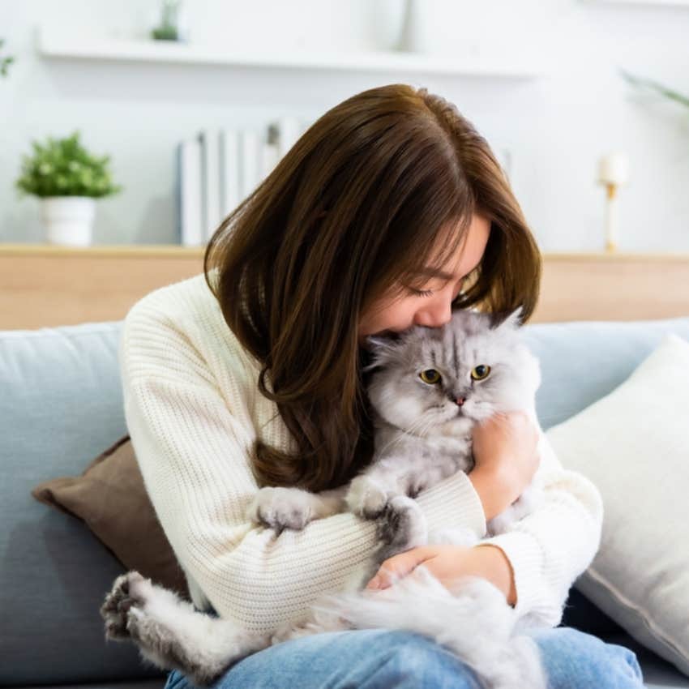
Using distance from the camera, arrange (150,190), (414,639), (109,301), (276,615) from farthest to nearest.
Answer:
1. (150,190)
2. (109,301)
3. (276,615)
4. (414,639)

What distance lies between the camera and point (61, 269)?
240 cm

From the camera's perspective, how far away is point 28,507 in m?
1.58

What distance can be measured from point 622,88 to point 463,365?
2.27 meters

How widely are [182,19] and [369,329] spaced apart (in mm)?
1840

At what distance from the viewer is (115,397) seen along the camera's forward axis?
5.57 ft

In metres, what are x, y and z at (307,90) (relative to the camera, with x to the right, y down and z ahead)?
(-0.12, -0.81, 3.05)

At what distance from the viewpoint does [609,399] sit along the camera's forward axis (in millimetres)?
1785

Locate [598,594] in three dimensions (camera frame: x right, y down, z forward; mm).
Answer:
(433, 426, 1623)

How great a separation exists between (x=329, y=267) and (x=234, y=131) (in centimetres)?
169

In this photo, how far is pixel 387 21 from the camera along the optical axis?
3.04 m

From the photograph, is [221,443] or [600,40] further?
[600,40]

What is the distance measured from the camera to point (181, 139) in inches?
117

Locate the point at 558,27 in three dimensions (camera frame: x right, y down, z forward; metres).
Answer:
(0.72, -1.06, 3.18)

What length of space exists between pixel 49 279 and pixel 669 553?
5.28 feet

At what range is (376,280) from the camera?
49.8 inches

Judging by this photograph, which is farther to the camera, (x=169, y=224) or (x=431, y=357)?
(x=169, y=224)

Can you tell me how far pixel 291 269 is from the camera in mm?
1276

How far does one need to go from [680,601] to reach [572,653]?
545mm

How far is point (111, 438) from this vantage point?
1667 mm

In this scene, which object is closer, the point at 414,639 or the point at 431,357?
the point at 414,639

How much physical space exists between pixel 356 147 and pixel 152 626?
0.65 m

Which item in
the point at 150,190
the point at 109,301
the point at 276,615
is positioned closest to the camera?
the point at 276,615
